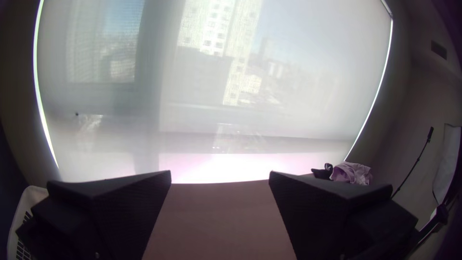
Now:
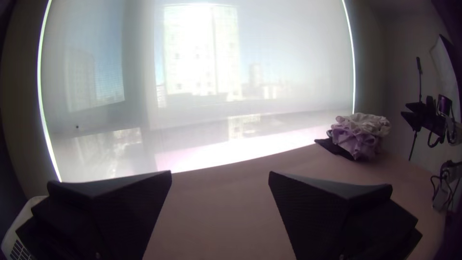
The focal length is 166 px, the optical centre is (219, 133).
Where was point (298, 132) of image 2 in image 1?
[300, 154]
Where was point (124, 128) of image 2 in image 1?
[131, 123]
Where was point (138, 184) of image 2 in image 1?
on the gripper
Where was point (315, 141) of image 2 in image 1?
[312, 170]
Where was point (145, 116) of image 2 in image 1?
[157, 116]
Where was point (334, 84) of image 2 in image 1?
[349, 118]
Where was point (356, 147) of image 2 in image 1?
hidden
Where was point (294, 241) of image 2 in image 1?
on the gripper
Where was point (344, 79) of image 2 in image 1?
[359, 115]
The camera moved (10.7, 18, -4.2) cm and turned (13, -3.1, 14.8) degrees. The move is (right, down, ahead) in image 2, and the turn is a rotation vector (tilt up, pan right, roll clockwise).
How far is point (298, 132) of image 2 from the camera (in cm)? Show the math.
Match in image 1: (300, 154)
Lens distortion: too large to triangulate
Depth ≈ 81.3 cm
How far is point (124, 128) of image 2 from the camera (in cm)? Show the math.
Match in image 1: (131, 123)
Lens distortion: too large to triangulate
Depth ≈ 57.5 cm
